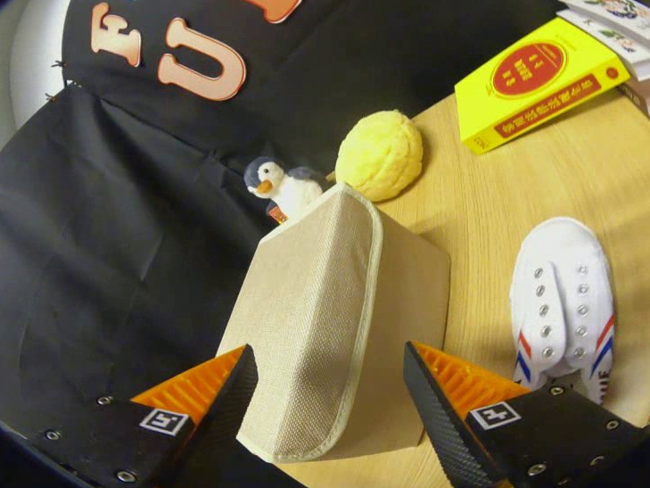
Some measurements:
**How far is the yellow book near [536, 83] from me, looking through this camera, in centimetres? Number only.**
21.9

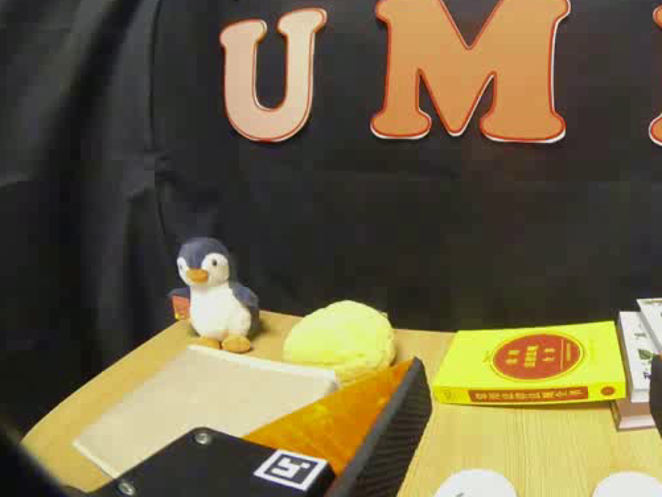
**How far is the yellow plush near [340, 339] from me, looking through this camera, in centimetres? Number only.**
57.9

